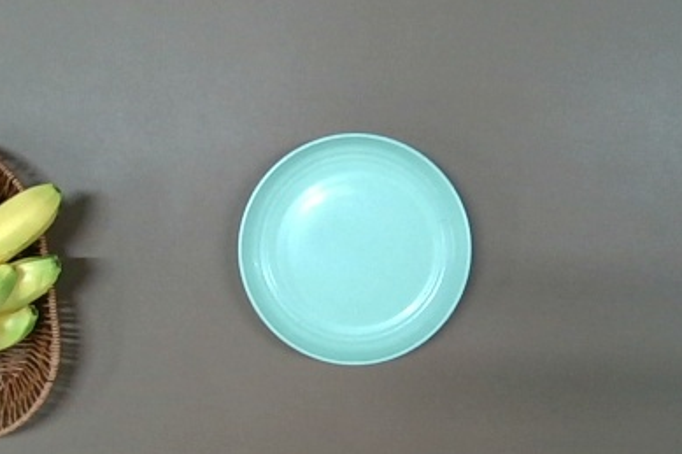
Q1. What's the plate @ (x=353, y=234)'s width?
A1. 20 centimeters

